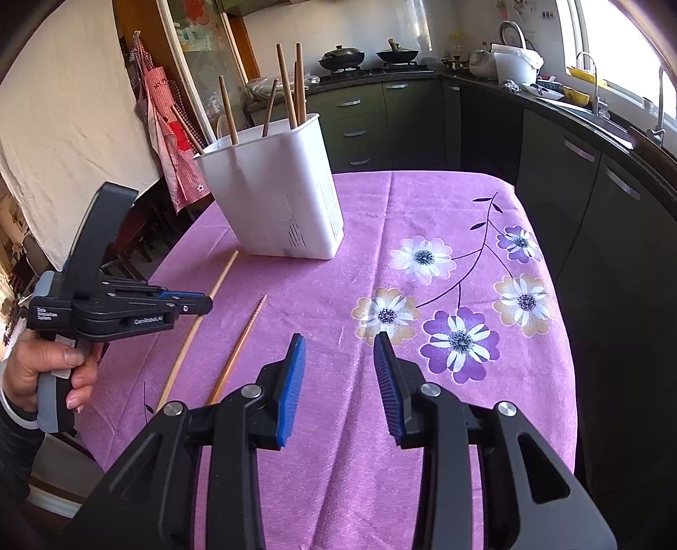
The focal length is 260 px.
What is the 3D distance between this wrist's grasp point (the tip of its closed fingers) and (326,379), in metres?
0.096

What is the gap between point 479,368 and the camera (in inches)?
7.23

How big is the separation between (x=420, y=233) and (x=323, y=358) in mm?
190

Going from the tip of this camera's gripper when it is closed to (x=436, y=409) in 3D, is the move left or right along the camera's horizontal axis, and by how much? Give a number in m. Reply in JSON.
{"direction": "right", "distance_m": 0.027}

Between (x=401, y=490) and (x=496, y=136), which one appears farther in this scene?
(x=496, y=136)

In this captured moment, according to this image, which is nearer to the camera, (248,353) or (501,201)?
(248,353)

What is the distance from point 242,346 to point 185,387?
0.275ft

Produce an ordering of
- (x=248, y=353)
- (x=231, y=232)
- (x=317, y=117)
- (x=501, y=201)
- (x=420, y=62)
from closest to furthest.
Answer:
1. (x=317, y=117)
2. (x=248, y=353)
3. (x=501, y=201)
4. (x=231, y=232)
5. (x=420, y=62)

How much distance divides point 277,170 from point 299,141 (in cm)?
3.6

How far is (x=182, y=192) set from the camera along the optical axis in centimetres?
109.5

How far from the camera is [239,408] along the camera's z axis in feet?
0.227

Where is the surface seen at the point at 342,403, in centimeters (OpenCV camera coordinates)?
(0.5, 10.0, 19.4)

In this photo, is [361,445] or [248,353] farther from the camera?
[248,353]

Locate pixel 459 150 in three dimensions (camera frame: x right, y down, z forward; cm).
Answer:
(77.4, -81.0, 137.0)

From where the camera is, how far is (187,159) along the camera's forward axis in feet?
3.350

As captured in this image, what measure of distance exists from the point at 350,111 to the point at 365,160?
0.383 meters

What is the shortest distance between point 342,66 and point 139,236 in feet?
6.081

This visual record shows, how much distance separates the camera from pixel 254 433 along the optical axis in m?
0.064

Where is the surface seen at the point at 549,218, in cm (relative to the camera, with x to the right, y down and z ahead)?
(75.5, -21.5, 67.4)

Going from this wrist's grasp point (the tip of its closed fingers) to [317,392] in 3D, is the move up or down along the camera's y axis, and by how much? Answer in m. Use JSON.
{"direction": "down", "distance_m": 0.059}

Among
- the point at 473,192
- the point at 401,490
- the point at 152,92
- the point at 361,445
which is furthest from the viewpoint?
the point at 152,92

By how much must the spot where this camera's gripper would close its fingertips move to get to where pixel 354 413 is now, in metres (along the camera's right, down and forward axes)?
(0.013, 0.069, 0.057)

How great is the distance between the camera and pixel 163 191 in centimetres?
172.8

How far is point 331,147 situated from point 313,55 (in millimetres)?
853

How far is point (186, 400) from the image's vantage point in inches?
8.62

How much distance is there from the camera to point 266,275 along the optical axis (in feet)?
1.040

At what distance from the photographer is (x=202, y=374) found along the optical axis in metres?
0.238
